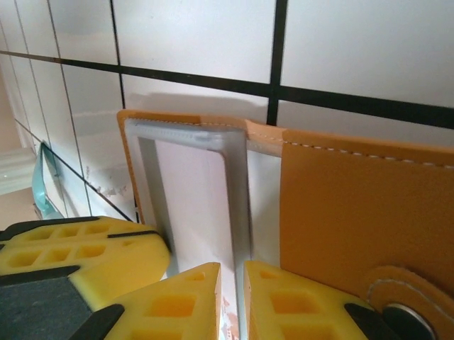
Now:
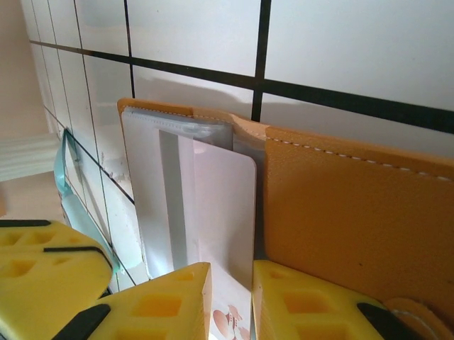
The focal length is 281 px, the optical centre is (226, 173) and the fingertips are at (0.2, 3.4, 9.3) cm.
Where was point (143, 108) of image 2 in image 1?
[145, 118]
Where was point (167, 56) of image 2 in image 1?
[163, 64]
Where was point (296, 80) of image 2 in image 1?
[315, 86]
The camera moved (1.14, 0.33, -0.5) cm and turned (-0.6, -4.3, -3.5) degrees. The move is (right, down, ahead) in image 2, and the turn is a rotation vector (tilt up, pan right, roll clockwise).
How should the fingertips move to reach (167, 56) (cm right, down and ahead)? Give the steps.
In image 1: (163, 64)
Lens distortion: small
With the camera's turn undone = (163, 64) rotated by (0.6, 4.3, 3.5) degrees = (191, 59)
Parallax in x = 191 − 167 = 24 px
Pixels from centre = 191 − 226 = -35 px
Depth = (focal length × move right − pixels from centre × move ahead) ÷ parallax = (281 × 1.14 − (-35) × (-0.5)) ÷ 24 = (320.34 − 17.5) ÷ 24 = 302.84 ÷ 24 = 12.6 cm
Right of the camera = (x − centre x) × depth ÷ focal length = (167 − 226) × 12.6 ÷ 281 = -2.6 cm
Down from the camera = (y − centre y) × depth ÷ focal length = (56 − 173) × 12.6 ÷ 281 = -5.2 cm
From the fingertips = (right, down, depth) − fingertips = (-2.6, -5.2, 12.6) − (0.2, 3.4, 9.3) = (-2.8, -8.6, 3.3) cm
Between the fingers? no
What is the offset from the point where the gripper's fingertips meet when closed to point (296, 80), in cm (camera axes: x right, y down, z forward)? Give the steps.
In image 1: (315, 86)
Lens distortion: small
With the camera's turn undone = (315, 86) rotated by (0.6, 4.3, 3.5) degrees = (345, 87)
Parallax in x = 345 − 296 = 49 px
Pixels from centre = 345 − 226 = 119 px
Depth = (focal length × move right − pixels from centre × move ahead) ÷ parallax = (281 × 1.14 − 119 × (-0.5)) ÷ 49 = (320.34 − (-59.5)) ÷ 49 = 379.84 ÷ 49 = 7.8 cm
Right of the camera = (x − centre x) × depth ÷ focal length = (296 − 226) × 7.8 ÷ 281 = 1.9 cm
Down from the camera = (y − centre y) × depth ÷ focal length = (80 − 173) × 7.8 ÷ 281 = -2.6 cm
From the fingertips = (right, down, depth) − fingertips = (1.9, -2.6, 7.8) − (0.2, 3.4, 9.3) = (1.7, -6.0, -1.5) cm
Between the fingers? no
